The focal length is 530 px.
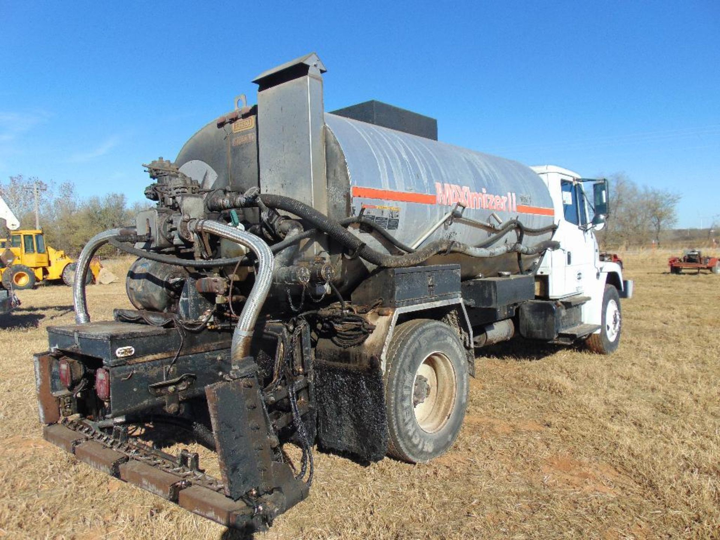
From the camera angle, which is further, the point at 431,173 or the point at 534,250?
the point at 534,250

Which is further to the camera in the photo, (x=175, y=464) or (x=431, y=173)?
(x=431, y=173)

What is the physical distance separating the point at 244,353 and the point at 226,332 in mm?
962

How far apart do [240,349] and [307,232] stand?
977 millimetres

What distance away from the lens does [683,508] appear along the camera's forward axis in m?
3.25

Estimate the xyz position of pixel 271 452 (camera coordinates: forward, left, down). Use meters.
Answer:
(2.99, 0.50, 1.04)

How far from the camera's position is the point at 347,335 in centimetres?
375

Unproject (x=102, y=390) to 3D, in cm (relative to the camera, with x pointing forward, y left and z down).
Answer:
(329, 161, 75)

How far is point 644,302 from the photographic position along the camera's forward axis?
13.8 meters

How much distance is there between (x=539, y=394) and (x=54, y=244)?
48.7 metres

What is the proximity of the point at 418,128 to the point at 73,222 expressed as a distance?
46.0 m

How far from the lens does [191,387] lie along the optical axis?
3.67m

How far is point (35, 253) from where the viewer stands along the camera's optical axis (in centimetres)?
2116

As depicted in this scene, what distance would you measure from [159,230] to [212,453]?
186 centimetres

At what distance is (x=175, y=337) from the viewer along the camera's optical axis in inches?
140

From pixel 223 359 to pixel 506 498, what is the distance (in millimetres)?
2178

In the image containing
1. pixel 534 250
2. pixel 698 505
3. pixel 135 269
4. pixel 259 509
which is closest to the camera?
pixel 259 509

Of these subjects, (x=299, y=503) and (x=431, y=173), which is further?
(x=431, y=173)

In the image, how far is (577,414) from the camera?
195 inches

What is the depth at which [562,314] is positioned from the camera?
6.58 m

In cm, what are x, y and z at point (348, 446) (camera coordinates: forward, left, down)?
(368, 8, 123)

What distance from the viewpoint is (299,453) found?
4281 millimetres

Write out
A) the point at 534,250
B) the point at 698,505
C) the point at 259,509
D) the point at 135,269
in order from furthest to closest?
1. the point at 534,250
2. the point at 135,269
3. the point at 698,505
4. the point at 259,509
